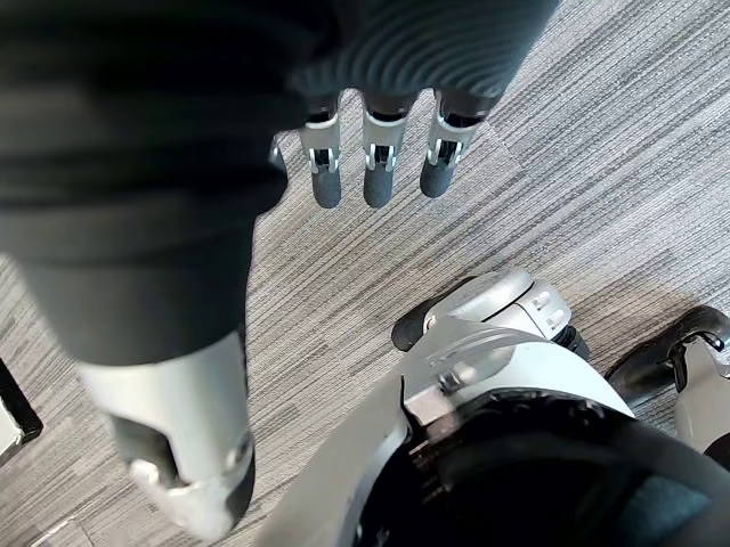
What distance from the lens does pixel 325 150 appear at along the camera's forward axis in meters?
0.165

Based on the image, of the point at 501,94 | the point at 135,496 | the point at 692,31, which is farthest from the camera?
the point at 135,496

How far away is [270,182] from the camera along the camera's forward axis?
0.058 meters

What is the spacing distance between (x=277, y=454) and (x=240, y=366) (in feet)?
2.249

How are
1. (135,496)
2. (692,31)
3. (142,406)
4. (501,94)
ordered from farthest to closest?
(135,496) > (692,31) > (501,94) > (142,406)

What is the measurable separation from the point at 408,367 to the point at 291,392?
527mm

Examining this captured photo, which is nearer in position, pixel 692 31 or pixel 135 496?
pixel 692 31

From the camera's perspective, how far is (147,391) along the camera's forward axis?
0.052 m

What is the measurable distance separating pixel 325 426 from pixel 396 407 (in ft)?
1.786

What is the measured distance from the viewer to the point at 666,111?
46.5 centimetres

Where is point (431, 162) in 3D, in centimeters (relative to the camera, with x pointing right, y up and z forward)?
(3.2, 5.3, 14.9)

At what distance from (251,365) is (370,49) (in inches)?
25.86

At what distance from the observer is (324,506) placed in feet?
0.323

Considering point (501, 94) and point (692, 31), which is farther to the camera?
point (692, 31)

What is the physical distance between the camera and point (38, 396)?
841mm

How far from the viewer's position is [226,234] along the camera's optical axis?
5.8cm

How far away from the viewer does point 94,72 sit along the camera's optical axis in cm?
3.8

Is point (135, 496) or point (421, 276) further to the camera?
point (135, 496)

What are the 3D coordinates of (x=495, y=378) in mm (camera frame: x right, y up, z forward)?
(55, -37, 136)

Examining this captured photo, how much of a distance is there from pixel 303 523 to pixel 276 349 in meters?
0.560

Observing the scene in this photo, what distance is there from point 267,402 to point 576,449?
624 mm

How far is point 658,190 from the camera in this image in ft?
1.547

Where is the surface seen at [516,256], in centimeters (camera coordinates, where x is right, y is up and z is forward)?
(24.1, 4.2, 52.1)
